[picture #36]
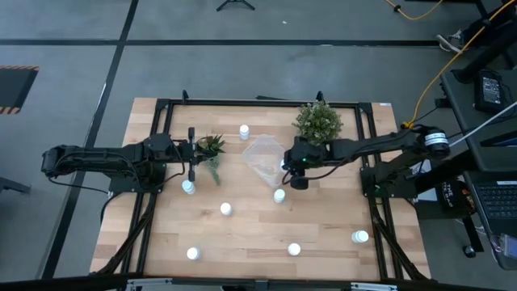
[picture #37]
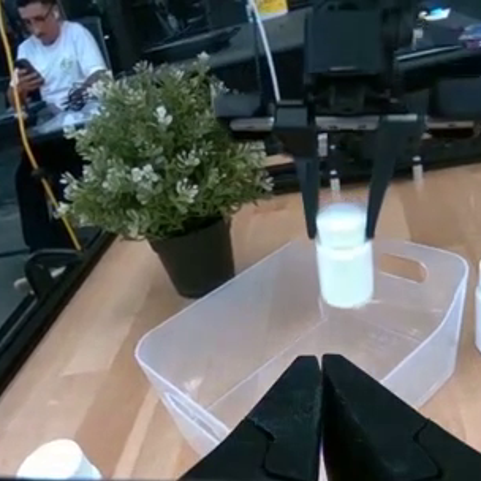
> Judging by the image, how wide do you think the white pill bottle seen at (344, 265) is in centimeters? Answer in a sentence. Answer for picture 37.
To grasp the white pill bottle seen at (344, 265), the gripper must open about 3.9 cm.
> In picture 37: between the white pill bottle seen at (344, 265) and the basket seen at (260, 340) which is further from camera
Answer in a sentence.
Of the white pill bottle seen at (344, 265) and the basket seen at (260, 340), the one with the larger depth is the basket.
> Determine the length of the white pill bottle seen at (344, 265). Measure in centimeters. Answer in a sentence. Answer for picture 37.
The overall length of the white pill bottle seen at (344, 265) works out to 7.8 cm.
